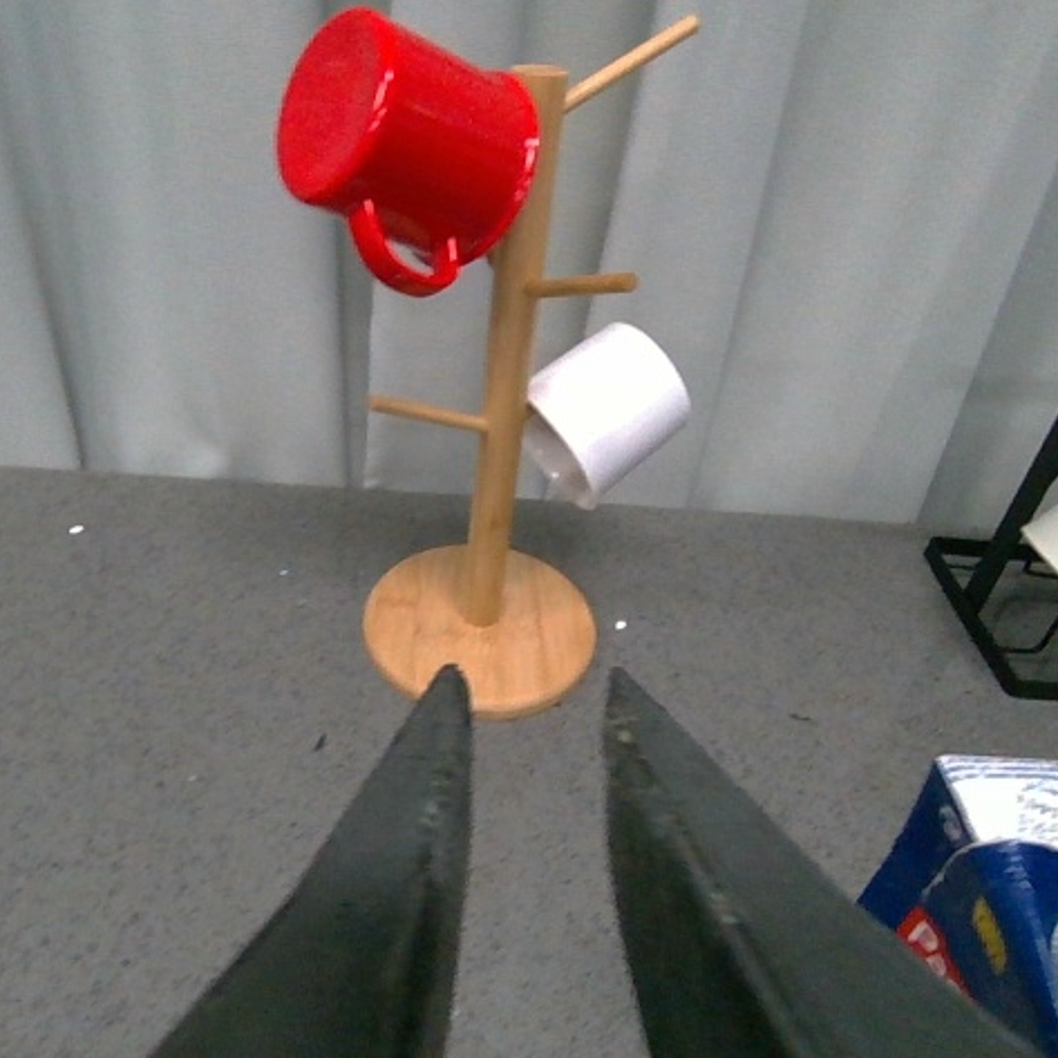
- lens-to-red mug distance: 29.1 centimeters
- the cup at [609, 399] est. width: 6.2 centimeters
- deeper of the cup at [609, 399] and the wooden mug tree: the wooden mug tree
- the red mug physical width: 9.3 centimeters
